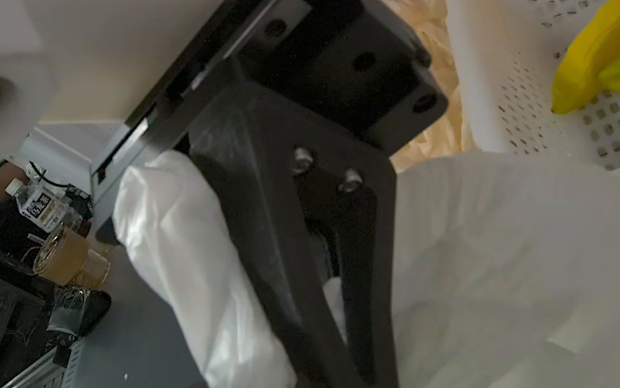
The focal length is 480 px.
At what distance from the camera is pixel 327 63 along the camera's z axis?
128 millimetres

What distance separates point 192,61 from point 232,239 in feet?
0.162

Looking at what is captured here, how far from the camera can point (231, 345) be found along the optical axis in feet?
0.311

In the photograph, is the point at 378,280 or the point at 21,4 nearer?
the point at 21,4

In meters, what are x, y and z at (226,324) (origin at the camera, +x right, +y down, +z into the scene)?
(-0.017, 0.023, 0.096)

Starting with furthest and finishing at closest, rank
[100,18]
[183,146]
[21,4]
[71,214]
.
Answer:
[71,214] → [183,146] → [100,18] → [21,4]

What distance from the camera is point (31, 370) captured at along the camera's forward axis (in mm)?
860

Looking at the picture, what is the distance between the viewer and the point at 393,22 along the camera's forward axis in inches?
5.21

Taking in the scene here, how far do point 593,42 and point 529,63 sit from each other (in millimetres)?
54

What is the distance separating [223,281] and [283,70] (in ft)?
0.189

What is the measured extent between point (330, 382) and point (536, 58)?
1.405ft

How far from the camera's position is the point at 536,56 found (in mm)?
450

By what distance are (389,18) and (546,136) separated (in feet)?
0.941

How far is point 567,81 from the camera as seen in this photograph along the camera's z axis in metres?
0.395

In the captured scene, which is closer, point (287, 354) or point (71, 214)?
point (287, 354)

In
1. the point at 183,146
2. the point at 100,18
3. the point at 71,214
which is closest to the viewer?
the point at 100,18

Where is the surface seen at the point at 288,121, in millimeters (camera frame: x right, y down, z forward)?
(-6, -18, 120)

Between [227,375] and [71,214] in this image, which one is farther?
[71,214]

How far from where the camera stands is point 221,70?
119 millimetres

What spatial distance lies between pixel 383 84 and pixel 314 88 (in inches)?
0.84

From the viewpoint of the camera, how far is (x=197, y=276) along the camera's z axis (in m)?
0.098

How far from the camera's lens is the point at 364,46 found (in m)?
0.128

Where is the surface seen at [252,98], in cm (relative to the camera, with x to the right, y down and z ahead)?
(-1.4, -2.2, 11.5)
